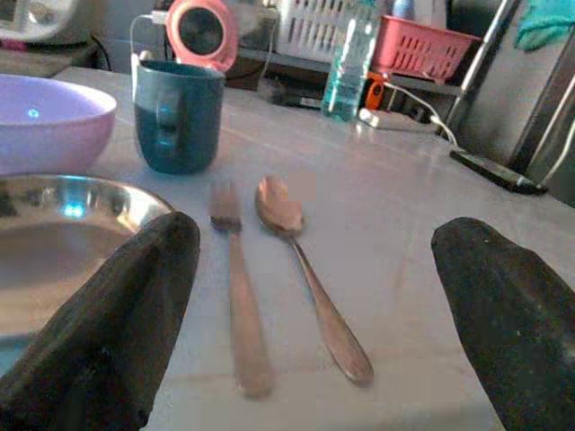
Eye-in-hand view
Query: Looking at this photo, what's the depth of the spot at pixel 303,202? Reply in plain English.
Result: That's 13.9 inches.
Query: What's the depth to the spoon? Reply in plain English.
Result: The spoon sits about 10.1 inches away.
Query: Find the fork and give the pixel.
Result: 238,297
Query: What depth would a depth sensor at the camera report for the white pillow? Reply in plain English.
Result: I can't see the white pillow here.
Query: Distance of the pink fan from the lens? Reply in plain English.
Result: Estimated at 26.0 inches.
